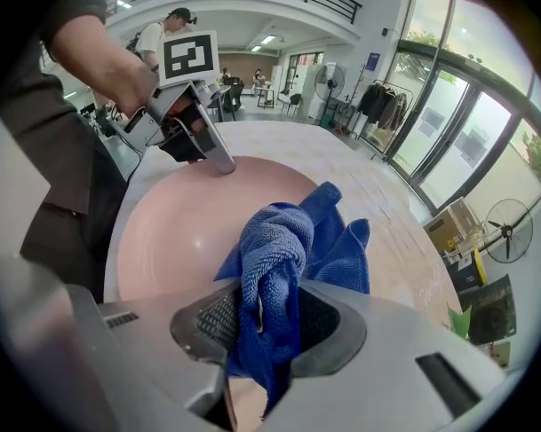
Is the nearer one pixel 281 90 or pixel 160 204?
pixel 160 204

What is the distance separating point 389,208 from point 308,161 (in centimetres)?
21.6

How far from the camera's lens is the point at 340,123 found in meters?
2.688

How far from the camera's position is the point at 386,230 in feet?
0.677

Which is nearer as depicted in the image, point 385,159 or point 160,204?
point 160,204

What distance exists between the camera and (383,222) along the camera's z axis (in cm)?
21.7

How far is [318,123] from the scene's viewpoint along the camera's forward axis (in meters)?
3.022

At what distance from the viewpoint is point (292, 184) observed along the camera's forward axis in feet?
0.614

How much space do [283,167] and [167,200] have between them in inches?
6.69

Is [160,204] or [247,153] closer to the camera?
[160,204]

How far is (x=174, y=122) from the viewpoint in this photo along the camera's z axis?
0.134 meters

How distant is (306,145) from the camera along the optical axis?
0.337 meters

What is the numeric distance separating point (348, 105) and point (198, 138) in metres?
3.524

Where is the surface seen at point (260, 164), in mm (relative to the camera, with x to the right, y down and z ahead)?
(-15, -78, 196)

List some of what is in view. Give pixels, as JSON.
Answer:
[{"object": "cloth", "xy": [275, 256]}, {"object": "plate", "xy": [183, 234]}]

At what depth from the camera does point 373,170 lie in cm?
191.9

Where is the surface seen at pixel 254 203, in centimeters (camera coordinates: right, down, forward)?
(-2.3, -1.8, 18.9)

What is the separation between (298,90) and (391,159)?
390.4 cm
